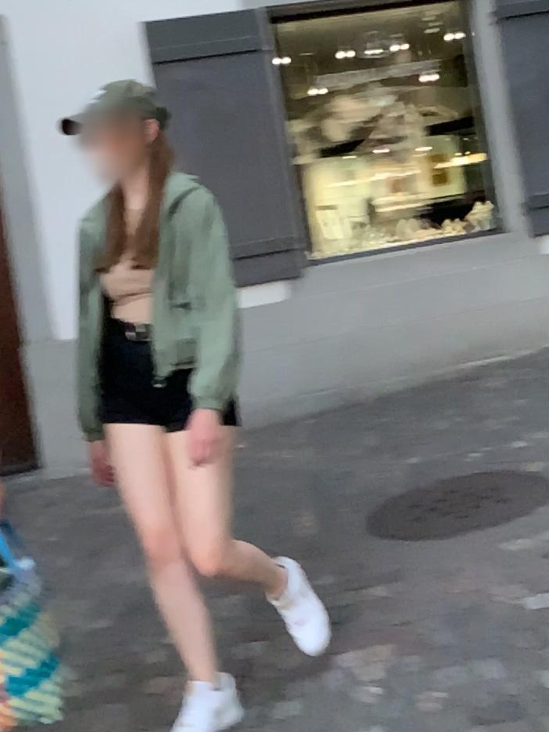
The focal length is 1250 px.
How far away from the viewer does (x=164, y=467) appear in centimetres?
315

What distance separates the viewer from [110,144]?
3.11 meters

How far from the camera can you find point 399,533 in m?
4.47

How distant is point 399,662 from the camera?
343cm

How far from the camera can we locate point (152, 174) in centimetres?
312

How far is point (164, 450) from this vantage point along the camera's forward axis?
3148mm
